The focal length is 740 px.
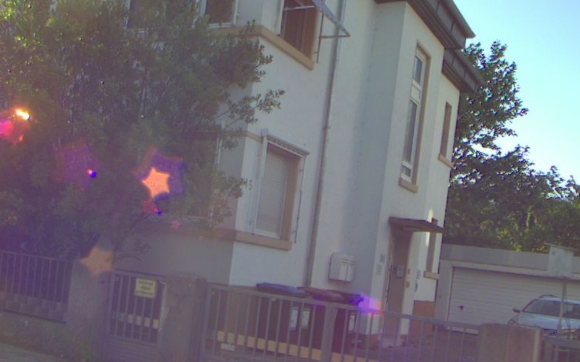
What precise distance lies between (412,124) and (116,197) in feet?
27.5

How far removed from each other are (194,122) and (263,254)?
2.71 metres

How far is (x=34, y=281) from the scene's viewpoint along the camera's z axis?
1092 cm

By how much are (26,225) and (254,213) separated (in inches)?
135

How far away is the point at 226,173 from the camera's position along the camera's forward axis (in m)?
11.3

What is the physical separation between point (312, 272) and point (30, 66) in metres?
6.17

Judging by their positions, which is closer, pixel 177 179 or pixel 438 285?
pixel 177 179

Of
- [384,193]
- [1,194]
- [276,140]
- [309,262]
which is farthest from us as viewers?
[384,193]

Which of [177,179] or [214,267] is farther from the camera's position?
[214,267]

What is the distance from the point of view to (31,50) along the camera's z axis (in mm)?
9170

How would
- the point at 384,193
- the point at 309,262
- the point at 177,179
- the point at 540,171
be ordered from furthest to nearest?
the point at 540,171 > the point at 384,193 > the point at 309,262 > the point at 177,179

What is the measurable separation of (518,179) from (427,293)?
38.5 ft

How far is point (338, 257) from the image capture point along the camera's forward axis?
46.8 feet

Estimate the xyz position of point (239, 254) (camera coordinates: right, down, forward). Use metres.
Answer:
(-0.78, 1.09, 11.27)

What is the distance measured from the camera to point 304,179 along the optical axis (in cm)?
1294

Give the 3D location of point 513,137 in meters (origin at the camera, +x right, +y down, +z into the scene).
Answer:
(9.00, -1.64, 31.28)

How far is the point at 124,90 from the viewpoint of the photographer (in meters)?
9.73

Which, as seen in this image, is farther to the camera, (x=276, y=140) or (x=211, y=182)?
(x=276, y=140)

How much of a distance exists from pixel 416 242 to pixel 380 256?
7.64 feet

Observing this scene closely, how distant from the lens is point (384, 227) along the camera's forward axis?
49.5 ft

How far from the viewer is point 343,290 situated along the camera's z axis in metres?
14.9

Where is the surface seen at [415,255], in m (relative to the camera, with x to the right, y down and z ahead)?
(2.82, 1.64, 17.00)

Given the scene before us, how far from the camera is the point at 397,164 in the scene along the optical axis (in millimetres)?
15439
